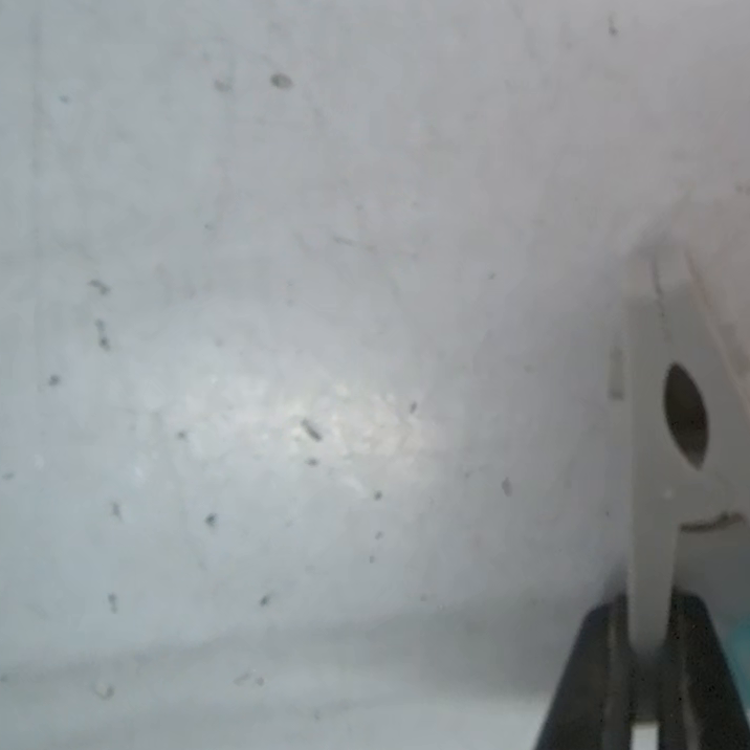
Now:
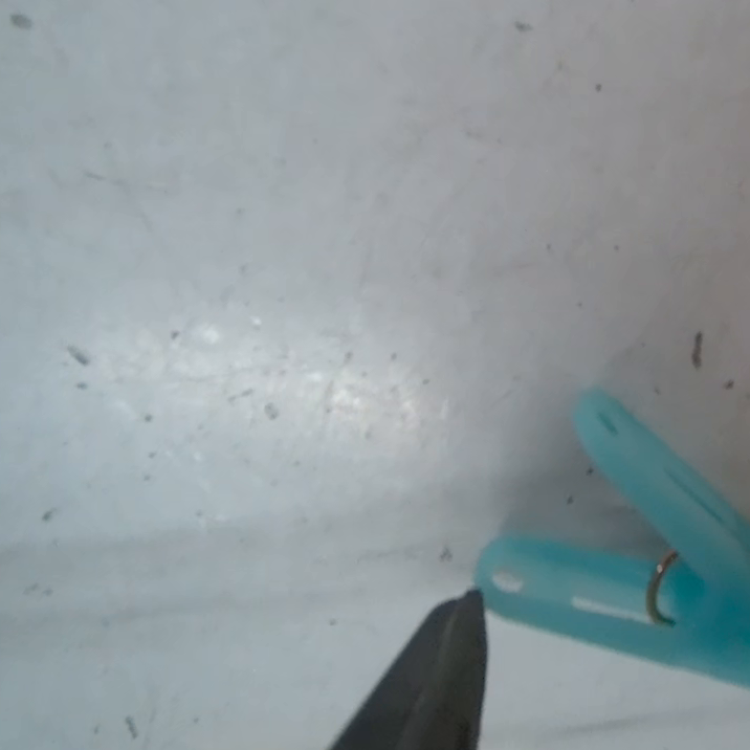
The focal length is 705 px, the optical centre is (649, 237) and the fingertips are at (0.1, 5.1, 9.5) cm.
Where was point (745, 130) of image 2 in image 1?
out of view
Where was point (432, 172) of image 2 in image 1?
[698, 229]
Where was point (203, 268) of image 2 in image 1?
[448, 336]
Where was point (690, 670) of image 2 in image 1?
out of view
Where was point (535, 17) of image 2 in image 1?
out of view
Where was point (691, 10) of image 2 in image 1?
out of view
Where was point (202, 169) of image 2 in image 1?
[456, 231]
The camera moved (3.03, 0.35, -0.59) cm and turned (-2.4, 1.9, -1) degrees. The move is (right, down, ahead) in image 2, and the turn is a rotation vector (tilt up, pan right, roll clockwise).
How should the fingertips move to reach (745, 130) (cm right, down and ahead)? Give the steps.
Match in image 1: out of view, so can't triangulate
Depth by eye ≈ 8.9 cm
Right of the camera = (x − centre x) × depth ÷ focal length = (745 − 649) × 8.9 ÷ 705 = 1.2 cm
Down from the camera = (y − centre y) × depth ÷ focal length = (130 − 237) × 8.9 ÷ 705 = -1.4 cm
Offset = (right, down, depth) − fingertips = (1.2, -1.4, 8.9) − (0.1, 5.1, 9.5) = (1.1, -6.5, -0.6) cm
Between the fingers? no
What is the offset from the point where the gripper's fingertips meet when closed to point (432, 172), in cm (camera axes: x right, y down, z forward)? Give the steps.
Match in image 1: (698, 229)
Lens distortion: small
Corrected for the turn = (698, 229) rotated by (2.4, -1.9, 1) degrees = (675, 200)
Disparity in x = 675 − 432 = 243 px
Pixels from centre = 675 − 649 = 26 px
Depth = (focal length × move right − pixels from centre × move ahead) ÷ disparity = (705 × 3.03 − 26 × (-0.59)) ÷ 243 = (2136.15 − (-15.34)) ÷ 243 = 2151.49 ÷ 243 = 8.9 cm
Right of the camera = (x − centre x) × depth ÷ focal length = (432 − 649) × 8.9 ÷ 705 = -2.7 cm
Down from the camera = (y − centre y) × depth ÷ focal length = (172 − 237) × 8.9 ÷ 705 = -0.8 cm
Offset = (right, down, depth) − fingertips = (-2.7, -0.8, 8.9) − (0.1, 5.1, 9.5) = (-2.8, -5.9, -0.6) cm
Between the fingers? no
